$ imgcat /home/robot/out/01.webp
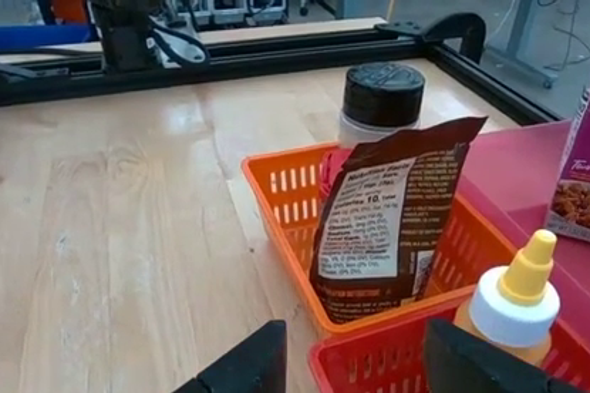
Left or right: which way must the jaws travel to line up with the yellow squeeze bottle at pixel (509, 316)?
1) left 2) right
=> 2
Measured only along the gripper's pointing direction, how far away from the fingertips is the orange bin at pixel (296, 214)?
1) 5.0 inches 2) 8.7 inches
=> 2
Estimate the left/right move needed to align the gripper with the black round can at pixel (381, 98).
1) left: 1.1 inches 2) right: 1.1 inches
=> 2
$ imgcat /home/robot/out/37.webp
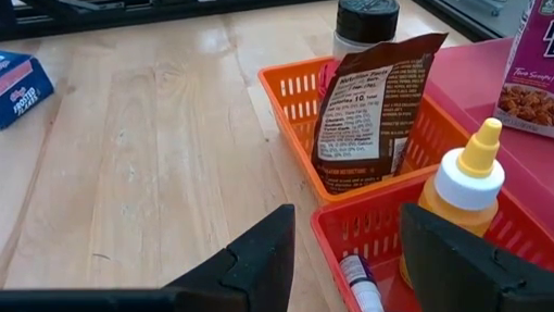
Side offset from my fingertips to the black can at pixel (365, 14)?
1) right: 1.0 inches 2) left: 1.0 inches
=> 1
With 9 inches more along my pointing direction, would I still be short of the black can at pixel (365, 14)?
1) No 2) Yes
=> 1
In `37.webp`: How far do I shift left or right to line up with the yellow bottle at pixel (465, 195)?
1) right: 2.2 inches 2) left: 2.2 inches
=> 1
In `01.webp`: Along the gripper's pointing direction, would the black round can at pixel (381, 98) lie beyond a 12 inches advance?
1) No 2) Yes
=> 1
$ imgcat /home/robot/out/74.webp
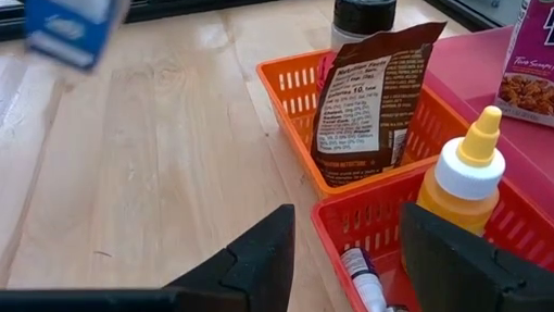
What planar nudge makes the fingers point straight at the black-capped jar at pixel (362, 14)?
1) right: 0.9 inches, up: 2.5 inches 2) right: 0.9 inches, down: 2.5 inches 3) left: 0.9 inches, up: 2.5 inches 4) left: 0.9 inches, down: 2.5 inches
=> 1
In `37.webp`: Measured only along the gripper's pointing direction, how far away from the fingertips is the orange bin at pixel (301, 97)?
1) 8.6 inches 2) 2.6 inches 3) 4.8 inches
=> 1
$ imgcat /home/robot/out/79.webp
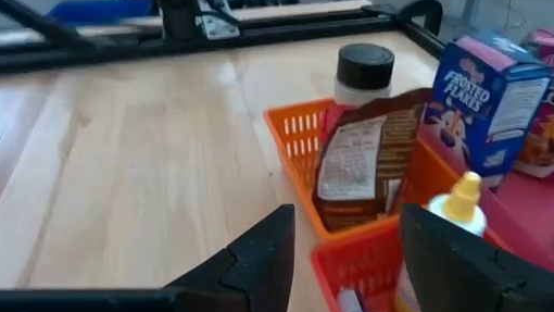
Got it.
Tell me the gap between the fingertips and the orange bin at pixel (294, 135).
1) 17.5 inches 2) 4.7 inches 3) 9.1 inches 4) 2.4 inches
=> 3
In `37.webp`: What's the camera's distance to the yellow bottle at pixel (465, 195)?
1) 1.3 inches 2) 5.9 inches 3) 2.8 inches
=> 2
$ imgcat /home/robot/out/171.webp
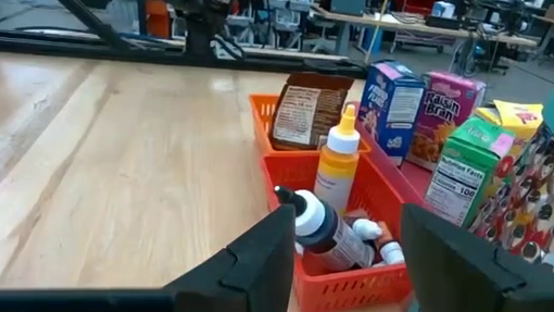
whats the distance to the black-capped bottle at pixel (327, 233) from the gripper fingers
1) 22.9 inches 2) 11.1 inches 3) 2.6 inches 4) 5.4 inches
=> 4
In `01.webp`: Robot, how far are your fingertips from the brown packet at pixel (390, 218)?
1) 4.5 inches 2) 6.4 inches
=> 1
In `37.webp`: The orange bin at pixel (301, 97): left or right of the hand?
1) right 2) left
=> 2
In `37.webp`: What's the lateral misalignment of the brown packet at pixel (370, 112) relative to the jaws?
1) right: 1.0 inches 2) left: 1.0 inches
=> 1
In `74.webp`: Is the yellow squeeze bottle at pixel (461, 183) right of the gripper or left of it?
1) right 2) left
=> 1
